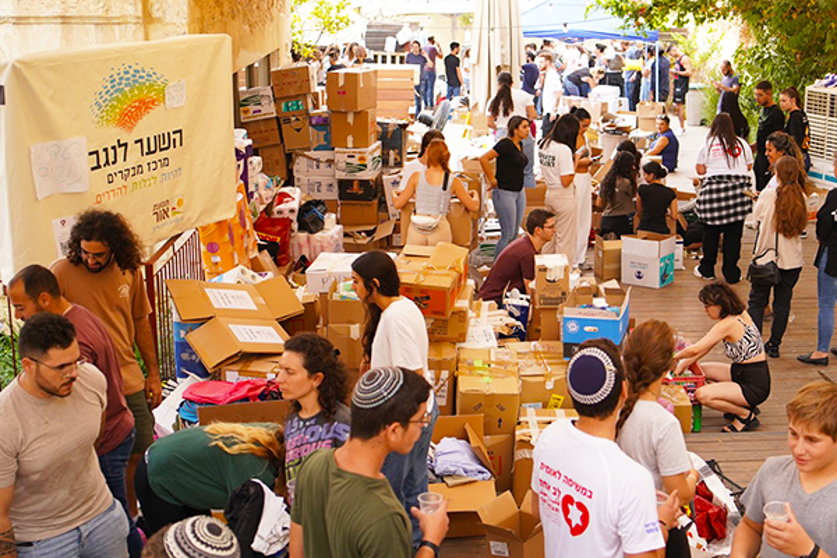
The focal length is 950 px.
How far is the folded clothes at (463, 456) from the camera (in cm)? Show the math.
Edges: (432, 467), (489, 471)
Actual size ≈ 32.3 cm
Size in pixels = sqrt((489 - 432)^2 + (471 - 467)^2) = 57 px
Distance = focal length * actual size / size in pixels = 950 * 32.3 / 57 = 538.3 cm
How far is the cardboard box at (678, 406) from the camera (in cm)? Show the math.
Edges: (661, 386), (691, 430)
Actual size ≈ 35.9 cm
Size in pixels = sqrt((691 - 661)^2 + (430 - 386)^2) = 53 px
Distance = focal length * actual size / size in pixels = 950 * 35.9 / 53 = 643.5 cm
